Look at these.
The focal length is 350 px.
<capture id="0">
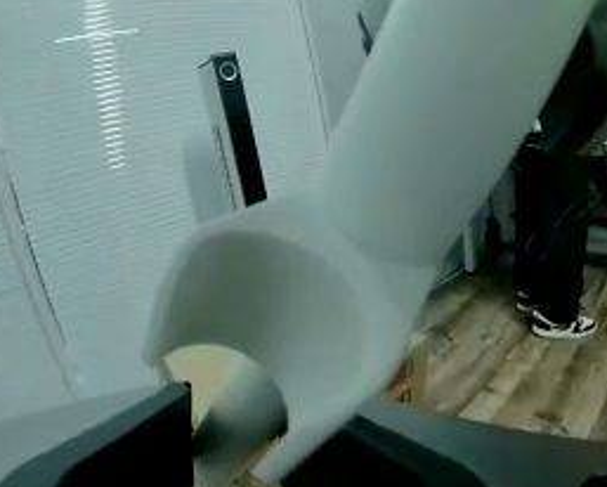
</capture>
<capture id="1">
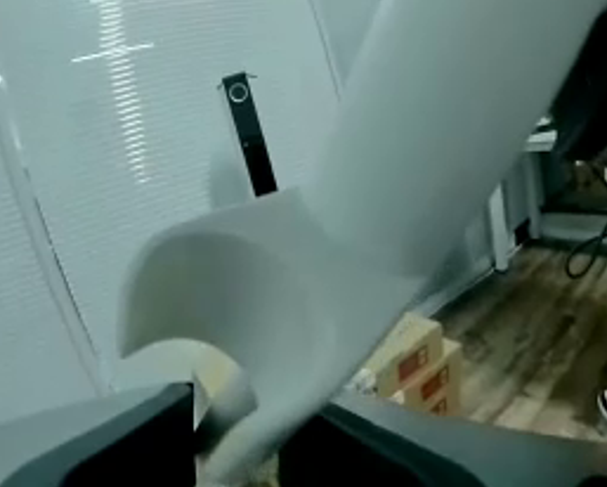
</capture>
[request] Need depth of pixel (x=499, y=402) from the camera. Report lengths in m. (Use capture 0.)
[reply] 1.2 m
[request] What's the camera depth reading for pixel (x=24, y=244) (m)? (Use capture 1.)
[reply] 0.8 m
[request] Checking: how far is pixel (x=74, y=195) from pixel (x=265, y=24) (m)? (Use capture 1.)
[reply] 0.9 m
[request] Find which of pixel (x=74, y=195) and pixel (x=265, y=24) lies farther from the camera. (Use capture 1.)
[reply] pixel (x=265, y=24)
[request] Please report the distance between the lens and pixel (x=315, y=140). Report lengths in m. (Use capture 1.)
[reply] 1.3 m
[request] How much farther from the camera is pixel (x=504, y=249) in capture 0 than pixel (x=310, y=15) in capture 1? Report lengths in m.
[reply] 1.0 m
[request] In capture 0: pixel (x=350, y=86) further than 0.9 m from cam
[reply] yes
